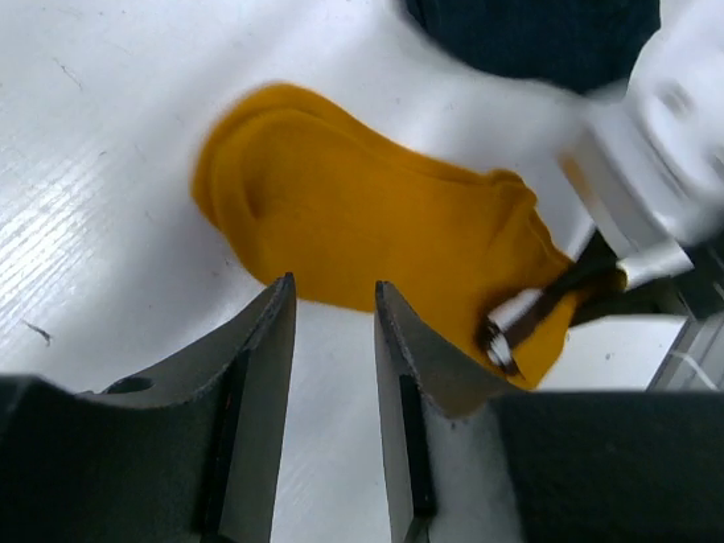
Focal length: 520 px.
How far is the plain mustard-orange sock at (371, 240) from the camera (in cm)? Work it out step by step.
Actual size ≈ 8.6 cm
Opposite edges: (345, 307), (408, 151)
Size in pixels = √((408 - 345)² + (307 - 151)²) = 168 px
Distance from the camera = focal length × actual size / size in pixels = 520 × 8.6 / 168 = 26.6 cm
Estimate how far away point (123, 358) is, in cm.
22.0
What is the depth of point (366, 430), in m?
0.27
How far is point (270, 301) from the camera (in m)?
0.12
